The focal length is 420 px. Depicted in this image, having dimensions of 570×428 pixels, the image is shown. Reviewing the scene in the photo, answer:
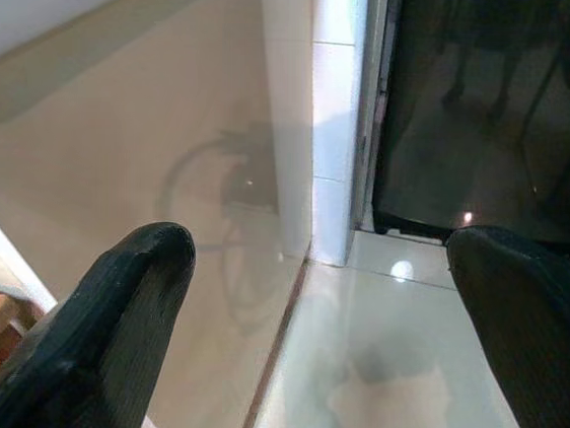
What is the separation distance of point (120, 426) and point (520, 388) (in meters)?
0.07

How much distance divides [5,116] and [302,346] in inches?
30.33

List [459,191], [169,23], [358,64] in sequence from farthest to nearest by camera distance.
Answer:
[459,191], [358,64], [169,23]

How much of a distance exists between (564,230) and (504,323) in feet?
3.85

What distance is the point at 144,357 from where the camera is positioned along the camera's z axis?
0.07 meters

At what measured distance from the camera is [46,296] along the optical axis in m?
0.24

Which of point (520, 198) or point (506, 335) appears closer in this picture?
point (506, 335)

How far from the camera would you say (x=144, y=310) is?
0.07m

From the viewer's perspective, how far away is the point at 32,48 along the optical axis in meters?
0.17

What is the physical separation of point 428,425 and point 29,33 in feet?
2.80

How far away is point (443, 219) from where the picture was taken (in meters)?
1.10

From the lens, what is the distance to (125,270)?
7.2 cm

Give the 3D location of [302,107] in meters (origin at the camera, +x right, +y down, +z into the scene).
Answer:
(0.031, -0.179, 0.686)

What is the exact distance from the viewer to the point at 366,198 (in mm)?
1073

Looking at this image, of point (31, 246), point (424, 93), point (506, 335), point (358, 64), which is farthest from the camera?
point (424, 93)

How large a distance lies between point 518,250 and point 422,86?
33.14 inches

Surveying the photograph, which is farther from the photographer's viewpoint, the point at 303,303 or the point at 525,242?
the point at 303,303

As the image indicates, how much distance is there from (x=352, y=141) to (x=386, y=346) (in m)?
0.42

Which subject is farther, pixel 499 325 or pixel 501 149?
pixel 501 149

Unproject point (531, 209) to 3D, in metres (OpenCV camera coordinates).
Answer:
(0.614, -0.011, 1.011)

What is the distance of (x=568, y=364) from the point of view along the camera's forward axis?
63 mm

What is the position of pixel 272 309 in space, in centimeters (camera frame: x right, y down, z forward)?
(-2.3, 18.4, 79.8)

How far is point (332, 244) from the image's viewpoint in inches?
39.92
